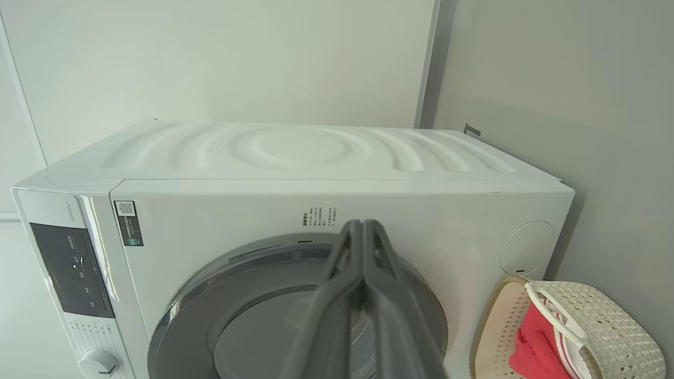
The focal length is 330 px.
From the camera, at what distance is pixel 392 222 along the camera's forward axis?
444mm

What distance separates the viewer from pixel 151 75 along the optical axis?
0.96 m

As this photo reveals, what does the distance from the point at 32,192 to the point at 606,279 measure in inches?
32.29

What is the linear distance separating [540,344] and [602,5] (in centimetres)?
54.1

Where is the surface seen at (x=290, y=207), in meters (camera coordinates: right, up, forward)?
(-0.061, -0.025, 0.432)

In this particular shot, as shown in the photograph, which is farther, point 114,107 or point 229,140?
point 114,107

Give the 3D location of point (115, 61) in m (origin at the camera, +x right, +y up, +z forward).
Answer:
(-0.602, 0.347, 0.938)

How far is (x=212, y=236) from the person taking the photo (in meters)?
0.44

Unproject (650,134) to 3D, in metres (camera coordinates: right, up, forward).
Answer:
(0.422, 0.076, 0.417)

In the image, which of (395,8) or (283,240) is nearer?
(283,240)

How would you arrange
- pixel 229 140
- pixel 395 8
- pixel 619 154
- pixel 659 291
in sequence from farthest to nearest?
pixel 395 8 → pixel 229 140 → pixel 619 154 → pixel 659 291

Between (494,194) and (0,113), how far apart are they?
1271 mm

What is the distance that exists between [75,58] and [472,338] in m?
1.19

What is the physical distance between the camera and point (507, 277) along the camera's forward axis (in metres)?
0.48

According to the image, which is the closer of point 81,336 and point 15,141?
point 81,336

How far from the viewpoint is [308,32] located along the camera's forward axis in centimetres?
93.3

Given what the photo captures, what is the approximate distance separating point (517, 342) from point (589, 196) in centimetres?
26.6

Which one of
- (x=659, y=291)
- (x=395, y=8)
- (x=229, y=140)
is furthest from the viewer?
(x=395, y=8)

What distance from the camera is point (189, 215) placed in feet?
1.42

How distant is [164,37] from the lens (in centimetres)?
92.6

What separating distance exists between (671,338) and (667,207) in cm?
16.4

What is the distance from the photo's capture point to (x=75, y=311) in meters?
0.51

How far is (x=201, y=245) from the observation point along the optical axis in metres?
0.45
